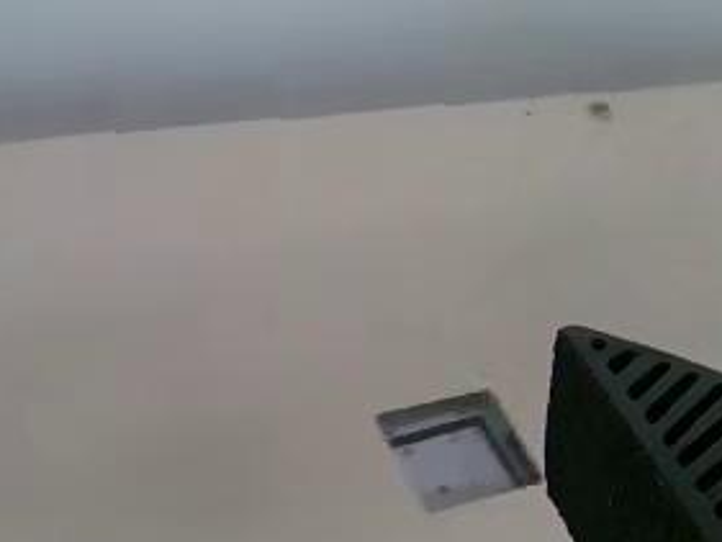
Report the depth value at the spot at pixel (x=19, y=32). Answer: Roughly 0.510 meters.
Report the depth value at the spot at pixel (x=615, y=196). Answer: Roughly 0.592 meters.
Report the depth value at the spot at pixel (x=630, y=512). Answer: Roughly 0.106 meters.
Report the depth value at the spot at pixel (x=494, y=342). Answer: Roughly 0.488 meters.
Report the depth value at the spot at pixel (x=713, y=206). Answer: Roughly 0.610 meters.
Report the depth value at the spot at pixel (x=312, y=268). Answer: Roughly 0.490 meters.
